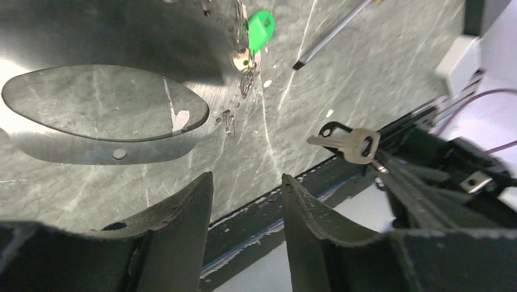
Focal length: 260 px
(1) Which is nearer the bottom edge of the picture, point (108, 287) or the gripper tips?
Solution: Point (108, 287) is nearer the bottom of the picture than the gripper tips.
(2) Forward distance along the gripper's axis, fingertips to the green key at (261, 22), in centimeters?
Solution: That'd be 10.9 cm.
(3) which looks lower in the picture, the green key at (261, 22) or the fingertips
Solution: In the picture, the fingertips appear lower than the green key at (261, 22).
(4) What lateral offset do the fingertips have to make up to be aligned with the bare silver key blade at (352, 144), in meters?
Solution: Best guess: 0.068 m to the right.
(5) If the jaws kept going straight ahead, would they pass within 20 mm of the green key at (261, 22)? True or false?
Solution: False
